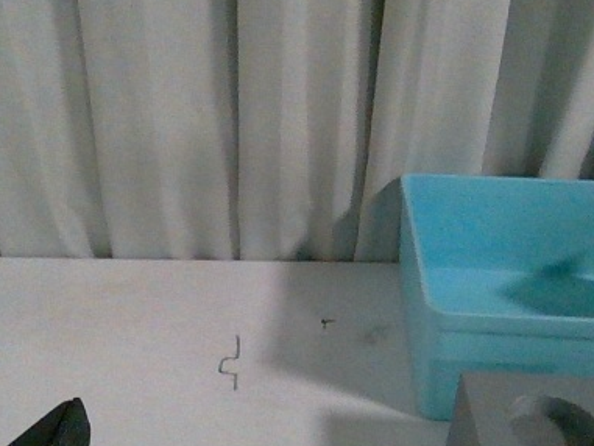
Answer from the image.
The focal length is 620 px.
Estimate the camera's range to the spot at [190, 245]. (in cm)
Around 65.1 cm
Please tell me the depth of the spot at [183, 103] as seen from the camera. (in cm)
Around 57.1 cm
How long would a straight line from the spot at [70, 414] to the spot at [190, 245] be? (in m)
Around 0.566 m
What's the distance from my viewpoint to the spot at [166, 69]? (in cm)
Around 55.4 cm
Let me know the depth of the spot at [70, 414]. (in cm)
Around 9.0 cm
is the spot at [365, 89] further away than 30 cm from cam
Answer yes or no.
Yes
